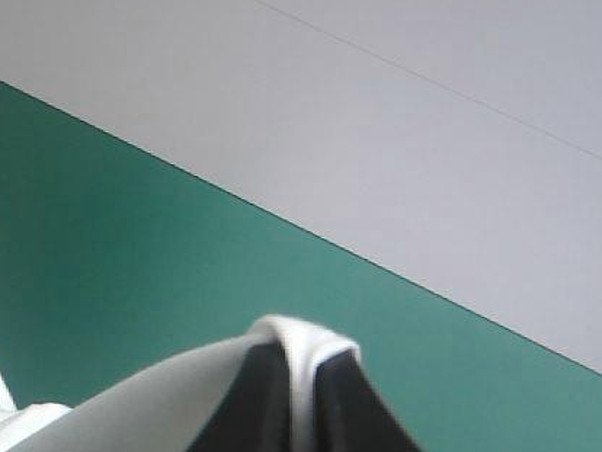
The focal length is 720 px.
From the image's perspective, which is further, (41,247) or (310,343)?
(41,247)

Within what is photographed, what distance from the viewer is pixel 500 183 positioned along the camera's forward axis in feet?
7.128

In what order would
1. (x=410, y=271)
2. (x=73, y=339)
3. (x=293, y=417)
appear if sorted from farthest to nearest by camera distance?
(x=410, y=271) → (x=73, y=339) → (x=293, y=417)

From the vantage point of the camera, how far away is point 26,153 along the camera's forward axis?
0.688m

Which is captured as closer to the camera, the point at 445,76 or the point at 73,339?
the point at 73,339

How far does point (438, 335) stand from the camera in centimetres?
69.5

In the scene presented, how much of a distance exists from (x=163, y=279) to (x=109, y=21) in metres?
1.689

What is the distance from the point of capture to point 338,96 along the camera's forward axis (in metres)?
2.224

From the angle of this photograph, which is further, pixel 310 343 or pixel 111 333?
pixel 111 333

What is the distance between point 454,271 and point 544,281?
0.267m

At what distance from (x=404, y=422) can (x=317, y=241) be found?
197 mm

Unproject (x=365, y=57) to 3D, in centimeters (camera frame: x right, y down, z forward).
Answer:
(21.7, -56.8, 240.6)

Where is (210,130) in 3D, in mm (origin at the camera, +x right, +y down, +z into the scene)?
(-248, -262, 1948)

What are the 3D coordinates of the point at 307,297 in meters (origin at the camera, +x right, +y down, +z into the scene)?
(0.006, 0.067, 0.677)

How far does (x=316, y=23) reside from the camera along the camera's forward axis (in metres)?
2.457

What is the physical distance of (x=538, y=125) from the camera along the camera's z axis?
243.7 centimetres

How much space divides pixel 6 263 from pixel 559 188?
1.946m

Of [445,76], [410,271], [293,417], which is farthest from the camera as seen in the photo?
[445,76]

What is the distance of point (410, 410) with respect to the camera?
630mm

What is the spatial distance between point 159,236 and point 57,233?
0.296 feet

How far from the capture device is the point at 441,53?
2563 mm

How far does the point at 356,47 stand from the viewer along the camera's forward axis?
95.86 inches

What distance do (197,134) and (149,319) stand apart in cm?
136.2
